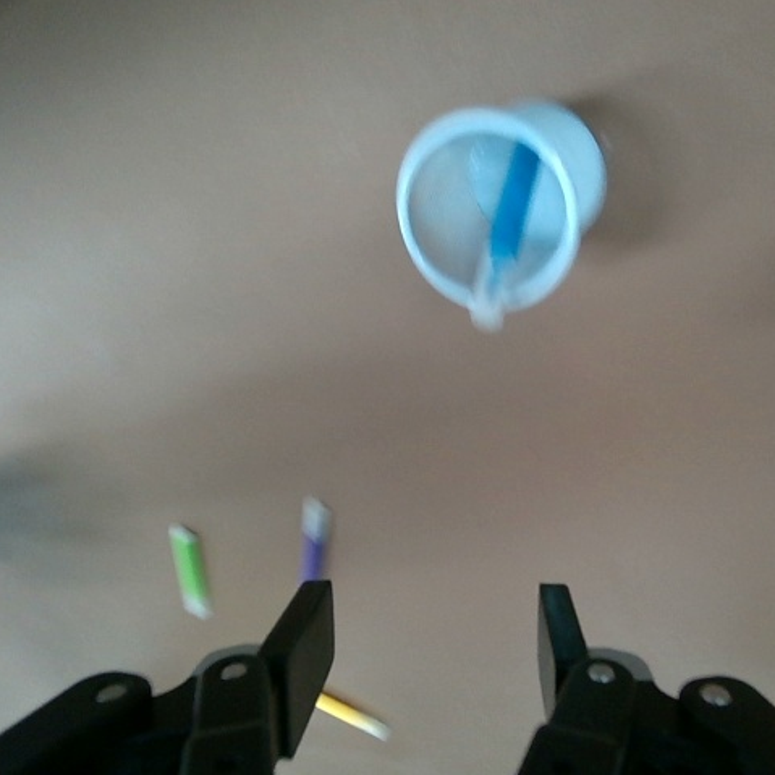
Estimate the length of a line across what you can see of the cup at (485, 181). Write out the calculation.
True span ≈ 9.2 cm
Opposite edges: (429, 125), (570, 266)
Span in pixels = √((570 − 429)² + (266 − 125)²) = 199 px
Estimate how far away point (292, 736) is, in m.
0.125
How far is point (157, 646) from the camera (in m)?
0.821
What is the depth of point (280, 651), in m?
0.124
